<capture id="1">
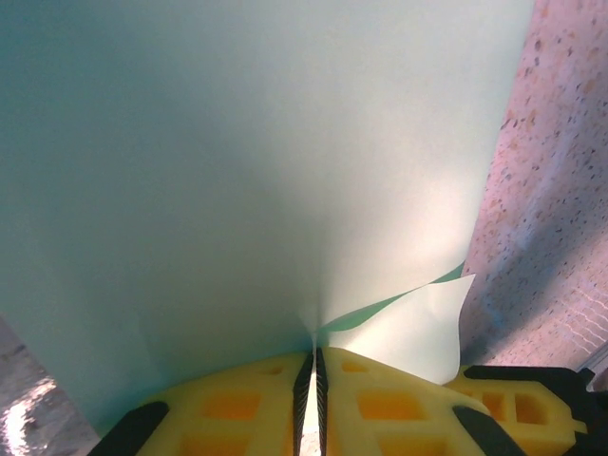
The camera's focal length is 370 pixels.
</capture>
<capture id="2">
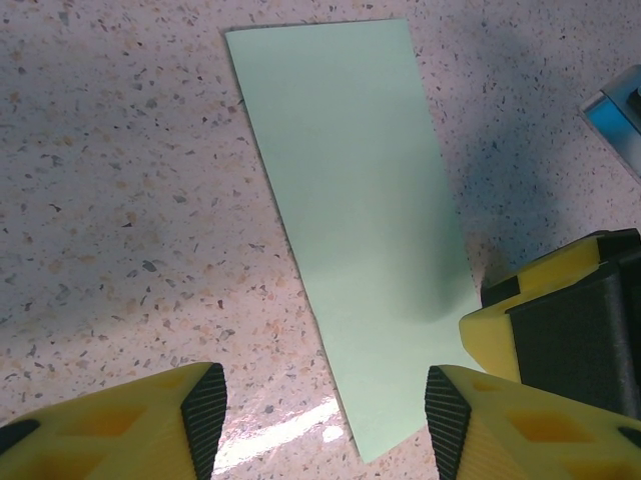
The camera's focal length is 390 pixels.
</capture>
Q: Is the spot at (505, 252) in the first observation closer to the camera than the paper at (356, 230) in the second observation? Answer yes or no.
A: yes
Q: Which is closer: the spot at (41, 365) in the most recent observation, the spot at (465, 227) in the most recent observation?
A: the spot at (41, 365) in the most recent observation
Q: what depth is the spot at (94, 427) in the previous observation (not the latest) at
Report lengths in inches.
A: about 2.6 in
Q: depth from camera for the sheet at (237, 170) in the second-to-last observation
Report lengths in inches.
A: about 2.2 in
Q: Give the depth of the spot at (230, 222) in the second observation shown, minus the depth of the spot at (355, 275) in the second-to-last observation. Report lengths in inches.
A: 2.6 in
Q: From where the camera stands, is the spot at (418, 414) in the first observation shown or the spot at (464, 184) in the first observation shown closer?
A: the spot at (418, 414) in the first observation shown
